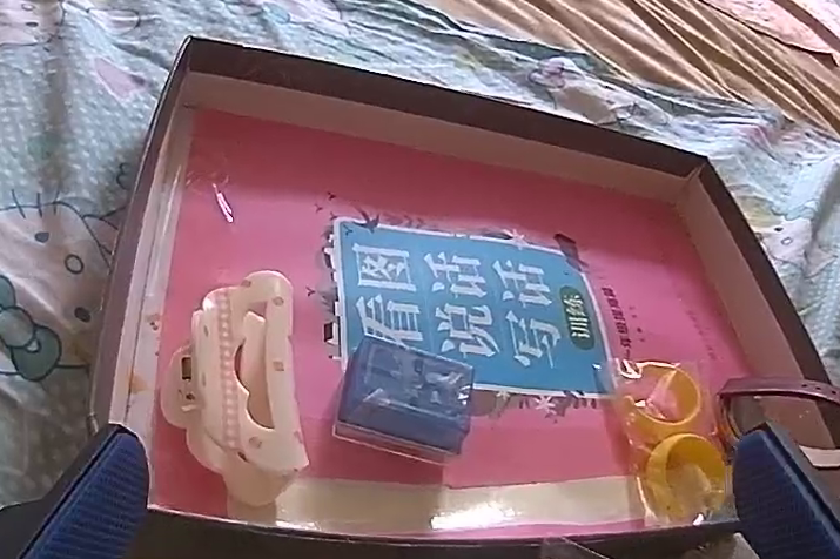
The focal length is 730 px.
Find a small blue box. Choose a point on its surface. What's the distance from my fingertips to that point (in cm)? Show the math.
Where the fingertips would meet: at (434, 426), depth ≈ 13.1 cm
Small blue box: at (401, 402), depth ≈ 22.9 cm
Ahead = object depth - fingertip depth = 22.9 - 13.1 = 9.8 cm
Right of the fingertips ≈ -1.1 cm
Down from the fingertips ≈ 1.8 cm
Distance = √(ahead² + right² + down²) = √(9.8² + (-1.1)² + 1.8²) = 10.0 cm
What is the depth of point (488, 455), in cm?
25.5
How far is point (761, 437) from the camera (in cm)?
10.1
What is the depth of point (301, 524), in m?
0.21
